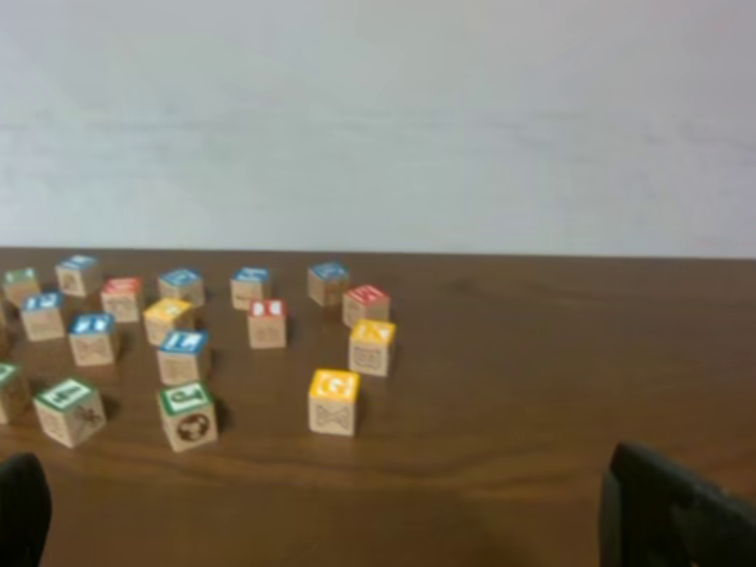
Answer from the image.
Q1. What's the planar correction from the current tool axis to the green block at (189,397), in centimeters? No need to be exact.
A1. Aligning the claw with the green block at (189,397) in the end effector's frame takes 8cm to the left and 13cm down.

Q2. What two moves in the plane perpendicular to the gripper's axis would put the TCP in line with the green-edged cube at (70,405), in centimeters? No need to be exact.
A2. Go 16cm to the left and 13cm down.

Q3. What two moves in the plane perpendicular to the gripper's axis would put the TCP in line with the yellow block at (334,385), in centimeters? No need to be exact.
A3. It's 1cm to the right and 13cm down in the gripper's frame.

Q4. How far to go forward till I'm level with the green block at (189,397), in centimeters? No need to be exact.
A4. Roughly 22cm ahead of the tips.

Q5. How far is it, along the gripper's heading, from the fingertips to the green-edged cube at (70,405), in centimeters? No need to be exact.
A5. 22cm along the approach axis.

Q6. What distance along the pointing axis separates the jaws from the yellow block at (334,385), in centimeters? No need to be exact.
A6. The yellow block at (334,385) is 23cm ahead.

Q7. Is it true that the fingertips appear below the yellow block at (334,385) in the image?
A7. Yes.

